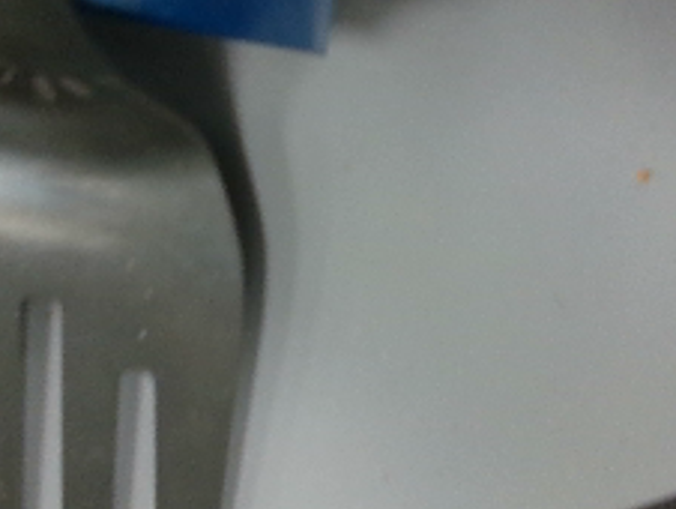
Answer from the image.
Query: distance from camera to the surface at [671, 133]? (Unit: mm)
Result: 92
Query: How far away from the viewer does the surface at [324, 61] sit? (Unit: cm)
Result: 8.9
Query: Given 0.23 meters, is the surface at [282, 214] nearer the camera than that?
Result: Yes.
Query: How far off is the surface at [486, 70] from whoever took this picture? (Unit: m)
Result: 0.089
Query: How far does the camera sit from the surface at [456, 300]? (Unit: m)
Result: 0.101
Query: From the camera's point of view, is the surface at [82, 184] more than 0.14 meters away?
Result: No.
